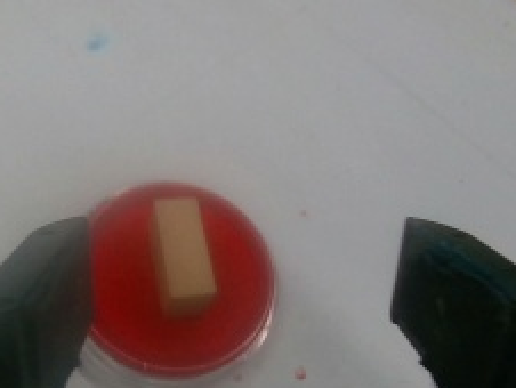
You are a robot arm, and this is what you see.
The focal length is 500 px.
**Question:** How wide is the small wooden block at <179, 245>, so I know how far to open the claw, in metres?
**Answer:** 0.017 metres

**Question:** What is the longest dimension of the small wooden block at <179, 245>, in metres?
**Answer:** 0.039 metres

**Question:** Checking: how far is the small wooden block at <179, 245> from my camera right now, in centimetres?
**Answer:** 16.3 centimetres

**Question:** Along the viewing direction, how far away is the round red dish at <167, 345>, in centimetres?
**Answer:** 16.9 centimetres

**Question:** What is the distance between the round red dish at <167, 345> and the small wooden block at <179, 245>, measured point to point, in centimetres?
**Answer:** 3.5 centimetres

